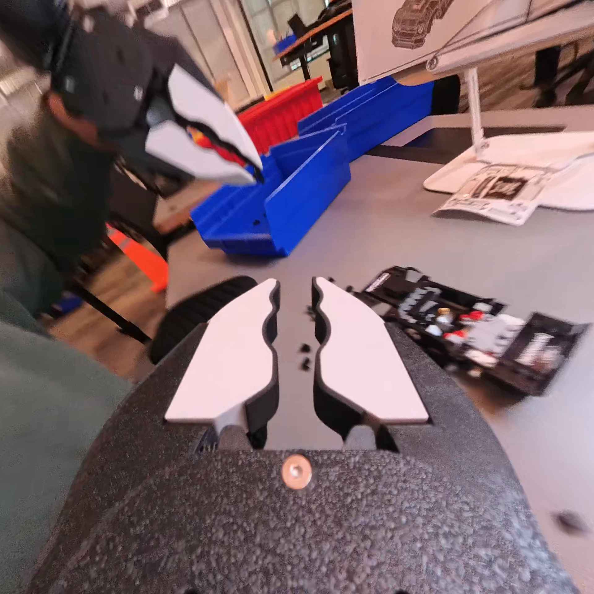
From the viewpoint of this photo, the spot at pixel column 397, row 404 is 7 cm away.
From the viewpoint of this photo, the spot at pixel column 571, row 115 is 39 cm away.
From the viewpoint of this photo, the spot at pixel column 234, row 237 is 45 cm away.
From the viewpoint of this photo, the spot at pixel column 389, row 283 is 25 cm away.
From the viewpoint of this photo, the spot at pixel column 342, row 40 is 263 cm away.
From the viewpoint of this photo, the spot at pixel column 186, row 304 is 41 cm away.
